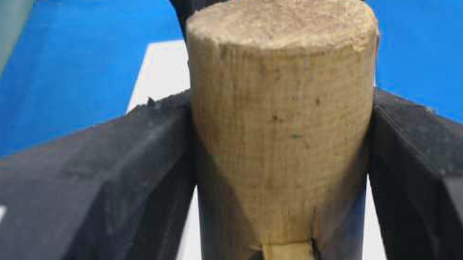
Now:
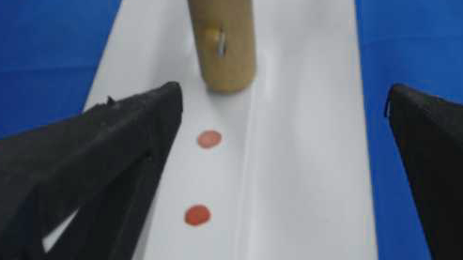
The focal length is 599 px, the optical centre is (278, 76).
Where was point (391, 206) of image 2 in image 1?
out of view
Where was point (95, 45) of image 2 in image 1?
hidden
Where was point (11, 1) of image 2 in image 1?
[2, 127]
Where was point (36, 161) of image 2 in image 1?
on the gripper
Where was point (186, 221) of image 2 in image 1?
out of view
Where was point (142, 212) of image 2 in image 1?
on the gripper
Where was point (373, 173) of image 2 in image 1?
out of view
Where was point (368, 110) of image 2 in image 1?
out of view
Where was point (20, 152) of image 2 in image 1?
on the gripper
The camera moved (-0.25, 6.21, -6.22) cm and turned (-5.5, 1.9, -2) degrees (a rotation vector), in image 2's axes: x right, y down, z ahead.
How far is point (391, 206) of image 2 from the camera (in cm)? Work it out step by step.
Match in image 1: out of view, so can't triangulate
Estimated depth: about 39.9 cm
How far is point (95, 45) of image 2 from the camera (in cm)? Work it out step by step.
Match in image 1: hidden, so can't triangulate
Estimated depth: about 54.7 cm
